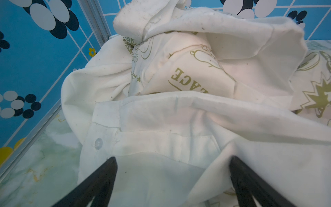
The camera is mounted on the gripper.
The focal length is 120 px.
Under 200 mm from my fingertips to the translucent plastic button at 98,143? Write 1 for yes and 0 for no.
1
